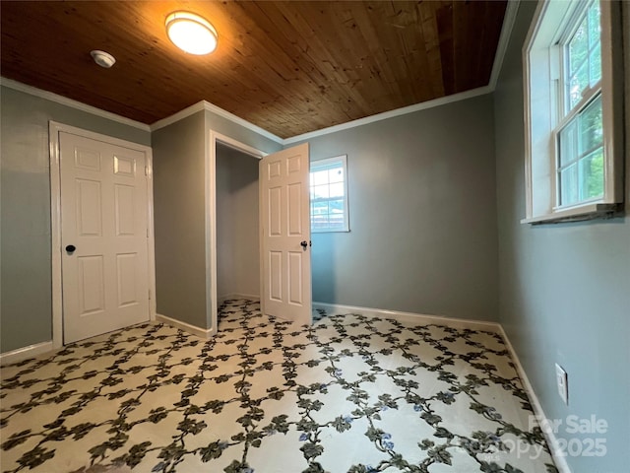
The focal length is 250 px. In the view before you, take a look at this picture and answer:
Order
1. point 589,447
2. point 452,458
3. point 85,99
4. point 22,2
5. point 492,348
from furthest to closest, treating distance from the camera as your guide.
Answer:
point 85,99
point 492,348
point 22,2
point 452,458
point 589,447

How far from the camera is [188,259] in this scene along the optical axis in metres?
2.77

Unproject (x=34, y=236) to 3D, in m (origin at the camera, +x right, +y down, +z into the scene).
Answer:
(-2.58, 0.00, 2.29)

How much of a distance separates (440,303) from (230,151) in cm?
394

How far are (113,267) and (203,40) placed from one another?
2.53 metres

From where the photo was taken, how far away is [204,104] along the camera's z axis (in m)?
2.59

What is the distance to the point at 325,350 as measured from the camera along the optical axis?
7.12 ft

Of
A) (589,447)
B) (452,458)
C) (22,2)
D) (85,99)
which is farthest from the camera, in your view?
(85,99)

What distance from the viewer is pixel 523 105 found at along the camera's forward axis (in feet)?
4.85

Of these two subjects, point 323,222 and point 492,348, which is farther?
point 323,222

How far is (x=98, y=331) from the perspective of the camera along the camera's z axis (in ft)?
8.74

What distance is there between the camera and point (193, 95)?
2.47 m

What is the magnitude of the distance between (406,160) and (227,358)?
8.95ft

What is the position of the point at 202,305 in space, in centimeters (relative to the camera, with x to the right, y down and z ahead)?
(-118, 73, 260)

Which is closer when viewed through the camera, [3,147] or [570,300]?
[570,300]

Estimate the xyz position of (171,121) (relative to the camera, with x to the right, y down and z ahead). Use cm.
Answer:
(-168, -134, 290)

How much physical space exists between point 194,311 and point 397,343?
210 centimetres

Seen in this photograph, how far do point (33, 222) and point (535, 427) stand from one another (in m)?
3.99

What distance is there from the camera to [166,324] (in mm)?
2951

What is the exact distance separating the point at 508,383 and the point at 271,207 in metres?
2.74

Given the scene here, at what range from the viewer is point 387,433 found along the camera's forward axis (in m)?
1.24

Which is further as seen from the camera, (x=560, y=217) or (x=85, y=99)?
(x=85, y=99)

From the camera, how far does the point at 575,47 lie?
45.2 inches
